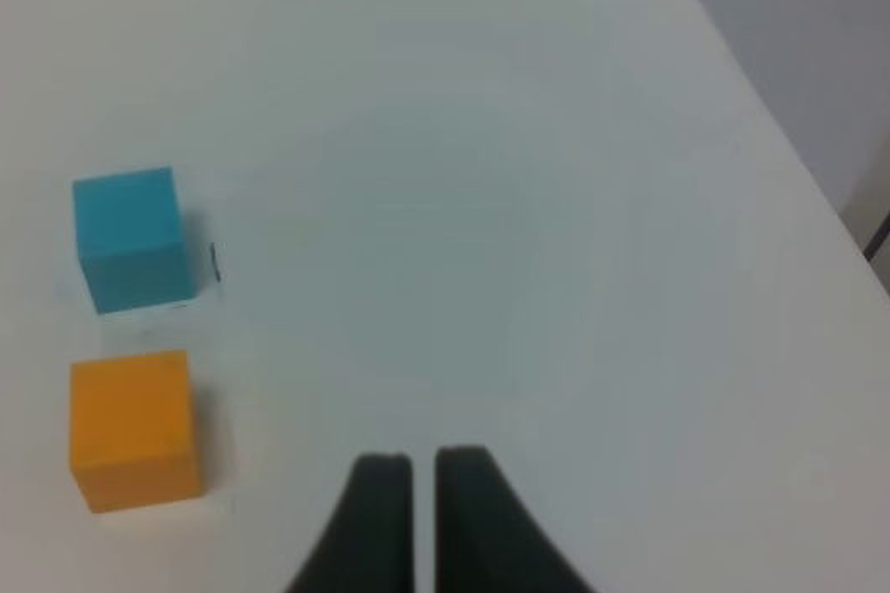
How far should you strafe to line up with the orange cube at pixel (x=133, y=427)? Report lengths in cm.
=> left by 8.1 cm
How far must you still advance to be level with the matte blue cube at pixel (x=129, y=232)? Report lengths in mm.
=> 277 mm
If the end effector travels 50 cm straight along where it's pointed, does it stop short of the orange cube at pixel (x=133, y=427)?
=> nope
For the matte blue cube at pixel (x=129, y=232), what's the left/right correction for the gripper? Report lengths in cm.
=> left by 9.2 cm
